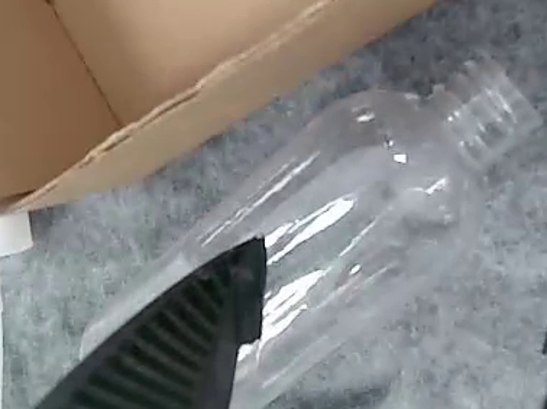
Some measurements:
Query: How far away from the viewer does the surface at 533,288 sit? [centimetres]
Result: 14.2 centimetres
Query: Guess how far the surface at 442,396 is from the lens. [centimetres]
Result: 15.4 centimetres
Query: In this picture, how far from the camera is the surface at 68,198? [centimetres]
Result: 15.4 centimetres
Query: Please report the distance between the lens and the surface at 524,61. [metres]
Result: 0.135 metres
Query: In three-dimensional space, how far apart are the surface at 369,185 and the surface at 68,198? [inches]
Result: 2.7 inches
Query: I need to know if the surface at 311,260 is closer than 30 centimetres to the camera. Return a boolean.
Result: True
